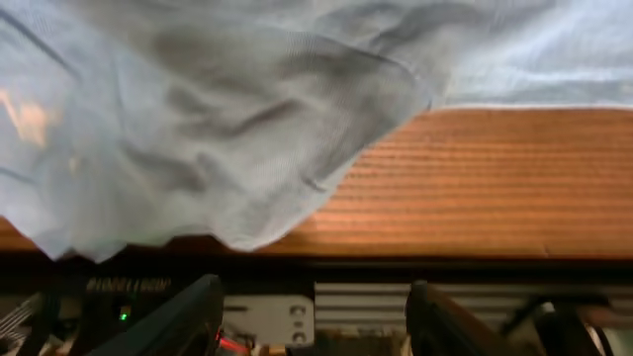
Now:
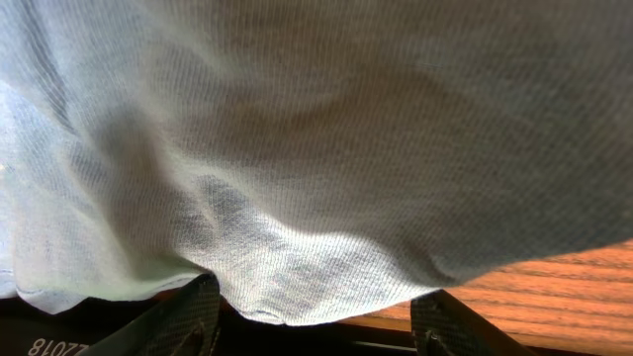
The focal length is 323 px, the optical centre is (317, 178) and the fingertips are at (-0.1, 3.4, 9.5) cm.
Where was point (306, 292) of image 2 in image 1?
[260, 218]
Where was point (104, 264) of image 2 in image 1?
[139, 219]
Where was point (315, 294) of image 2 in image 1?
[265, 217]
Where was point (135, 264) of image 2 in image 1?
[158, 217]
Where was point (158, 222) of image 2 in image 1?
[173, 183]
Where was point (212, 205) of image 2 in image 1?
[204, 168]
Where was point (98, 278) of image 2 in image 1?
[135, 229]
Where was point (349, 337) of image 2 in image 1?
[305, 260]
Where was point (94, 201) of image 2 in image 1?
[137, 176]
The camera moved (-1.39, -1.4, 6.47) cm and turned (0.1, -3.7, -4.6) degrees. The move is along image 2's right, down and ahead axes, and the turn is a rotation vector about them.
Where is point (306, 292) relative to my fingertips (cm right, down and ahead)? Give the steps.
Same point in image 1: (260, 218)
Lens distortion: small
With the camera's turn undone = (260, 218) rotated by (-0.1, 3.7, 4.6) degrees = (278, 214)
Shift in y = 214 - 292 = -78 px
Pixels from centre = 214 - 178 = 36 px
Depth = (focal length * move down - pixels from centre * move ahead) / shift = (323 * (-1.4) - 36 * 6.47) / (-78) = (-452.2 - 232.92) / (-78) = -685.12 / (-78) = 8.8 cm
Right of the camera = (x - centre x) * depth / focal length = (306 - 317) * 8.8 / 323 = -0.3 cm
Down from the camera = (y - centre y) * depth / focal length = (292 - 178) * 8.8 / 323 = 3.1 cm
From the fingertips = (right, down, depth) - fingertips = (-0.3, 3.1, 8.8) - (-0.1, 3.4, 9.5) = (-0.2, -0.3, -0.7) cm
Between the fingers? yes
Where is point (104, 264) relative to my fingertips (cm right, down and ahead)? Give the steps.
Same point in image 1: (139, 219)
Lens distortion: small
With the camera's turn undone = (139, 219) rotated by (-0.1, 3.7, 4.6) degrees = (163, 205)
Shift in x = 163 - 104 = 59 px
Pixels from centre = 163 - 317 = -154 px
Depth = (focal length * move right - pixels from centre * move ahead) / shift = (323 * (-1.39) - (-154) * 6.47) / 59 = (-448.97 - (-996.38)) / 59 = 547.41 / 59 = 9.3 cm
Right of the camera = (x - centre x) * depth / focal length = (104 - 317) * 9.3 / 323 = -6.1 cm
Down from the camera = (y - centre y) * depth / focal length = (264 - 178) * 9.3 / 323 = 2.5 cm
From the fingertips = (right, down, depth) - fingertips = (-6.1, 2.5, 9.3) - (-0.1, 3.4, 9.5) = (-6.0, -0.9, -0.2) cm
Between the fingers? no
